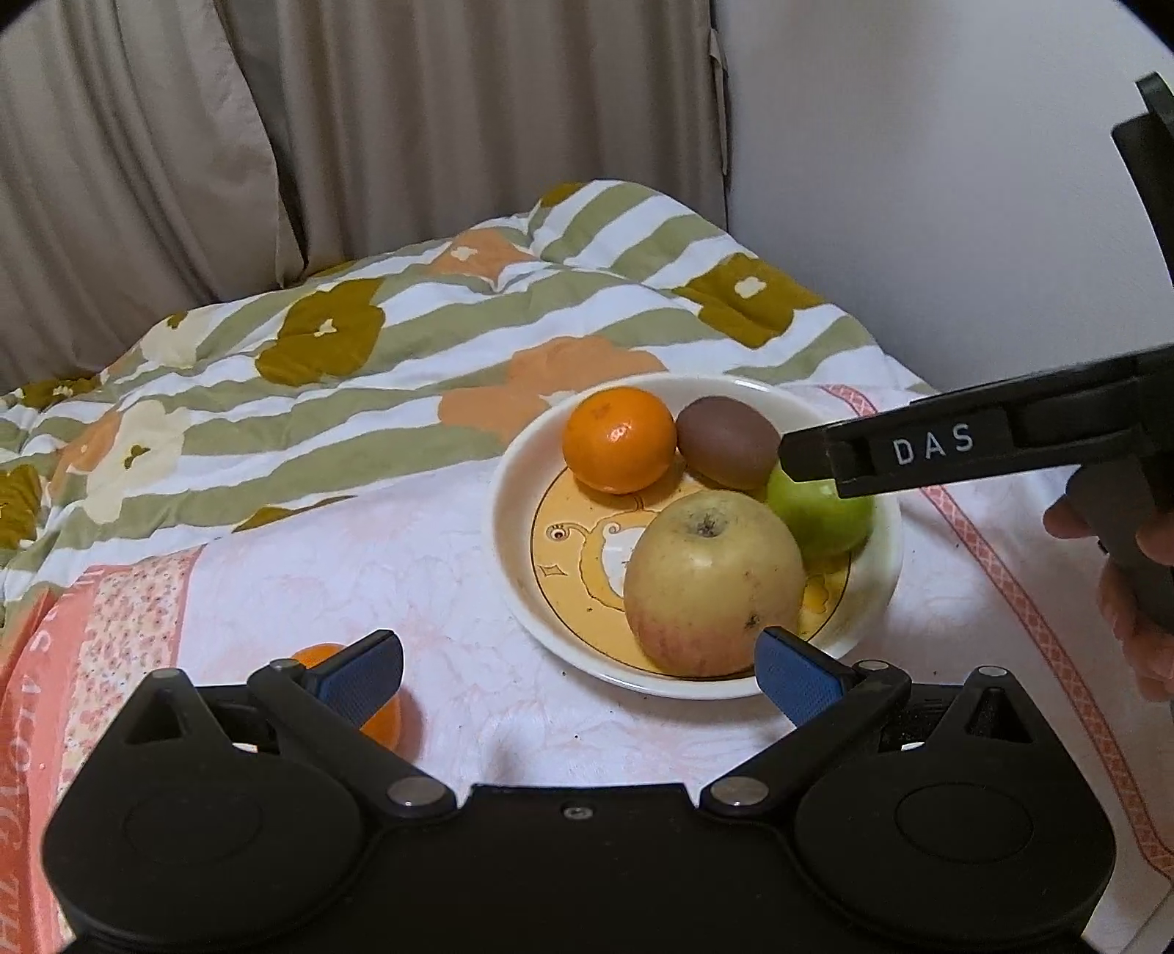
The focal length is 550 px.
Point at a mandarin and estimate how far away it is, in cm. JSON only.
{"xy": [621, 432], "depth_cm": 26.9}
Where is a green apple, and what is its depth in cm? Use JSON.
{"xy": [829, 525], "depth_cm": 22.6}
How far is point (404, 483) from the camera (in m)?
0.34
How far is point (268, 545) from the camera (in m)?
0.30
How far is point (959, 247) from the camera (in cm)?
63.1
